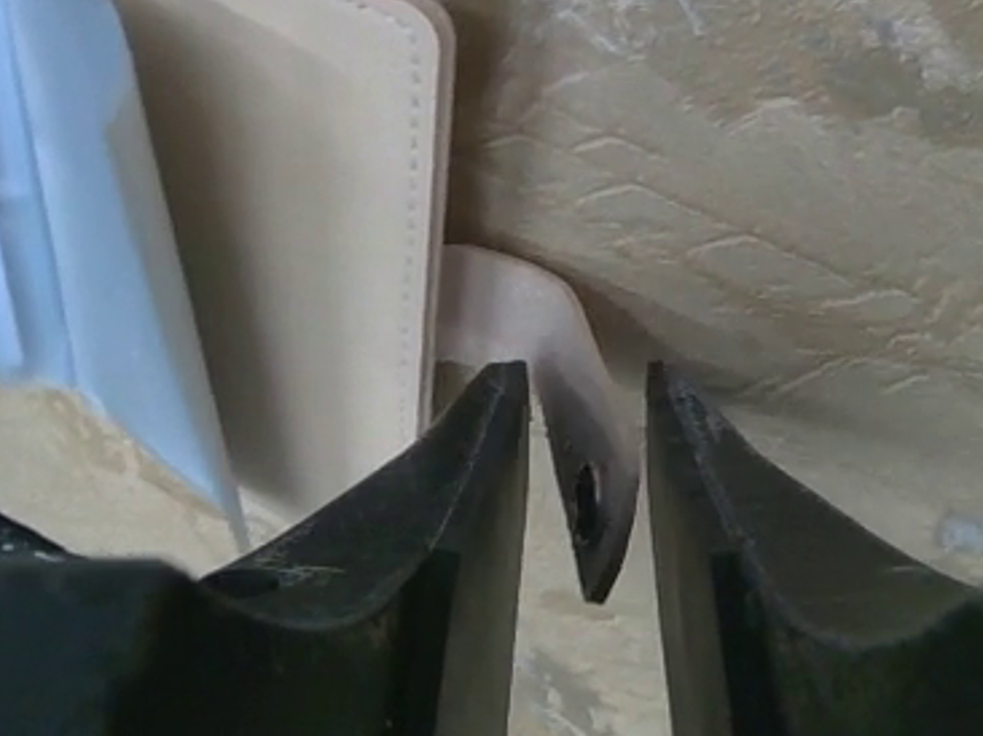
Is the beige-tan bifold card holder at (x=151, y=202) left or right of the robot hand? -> left
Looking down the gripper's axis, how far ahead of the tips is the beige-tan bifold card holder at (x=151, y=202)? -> 1.5 centimeters
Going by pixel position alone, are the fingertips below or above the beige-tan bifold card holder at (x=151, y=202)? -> below
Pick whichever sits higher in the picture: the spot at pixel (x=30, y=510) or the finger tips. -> the finger tips
